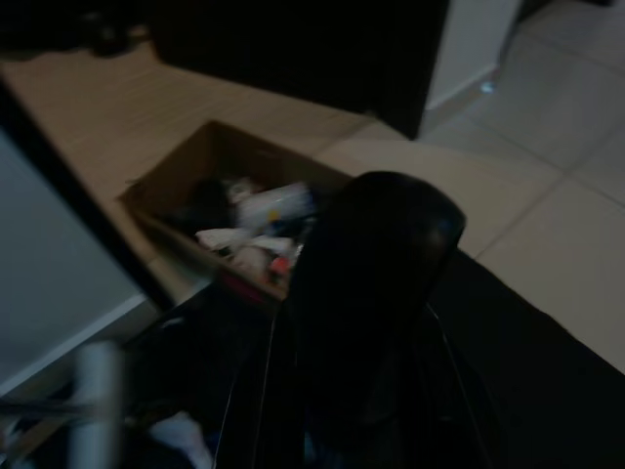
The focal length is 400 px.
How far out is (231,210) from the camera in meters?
0.85

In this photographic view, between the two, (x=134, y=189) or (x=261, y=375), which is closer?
(x=261, y=375)

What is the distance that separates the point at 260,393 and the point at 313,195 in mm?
778

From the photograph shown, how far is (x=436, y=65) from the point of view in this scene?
3.045 feet

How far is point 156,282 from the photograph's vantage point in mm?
758

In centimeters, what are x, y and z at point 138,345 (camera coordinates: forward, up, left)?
(77.5, -22.2, 33.7)

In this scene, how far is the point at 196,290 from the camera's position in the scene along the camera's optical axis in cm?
84.9

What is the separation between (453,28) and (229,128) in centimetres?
55.1

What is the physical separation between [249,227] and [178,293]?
21.4cm

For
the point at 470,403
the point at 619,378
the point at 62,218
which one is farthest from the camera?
the point at 619,378

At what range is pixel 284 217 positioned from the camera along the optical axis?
0.81 metres

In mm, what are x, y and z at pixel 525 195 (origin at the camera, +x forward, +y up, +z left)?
(945, 88, -520)

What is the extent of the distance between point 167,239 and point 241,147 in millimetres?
278

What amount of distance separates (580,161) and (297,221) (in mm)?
757

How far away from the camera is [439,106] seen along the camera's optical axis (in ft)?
3.47

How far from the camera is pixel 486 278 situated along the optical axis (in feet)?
2.71

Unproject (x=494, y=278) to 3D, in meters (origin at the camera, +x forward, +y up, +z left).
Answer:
(0.825, -0.098, -0.387)

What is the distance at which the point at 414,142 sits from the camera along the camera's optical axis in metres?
1.07

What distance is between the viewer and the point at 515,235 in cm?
88.4

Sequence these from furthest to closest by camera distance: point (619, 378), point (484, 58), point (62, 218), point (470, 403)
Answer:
point (484, 58) > point (619, 378) > point (62, 218) > point (470, 403)

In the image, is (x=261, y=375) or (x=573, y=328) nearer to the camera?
(x=261, y=375)

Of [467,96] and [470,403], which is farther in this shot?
[467,96]

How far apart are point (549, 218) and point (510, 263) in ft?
0.55
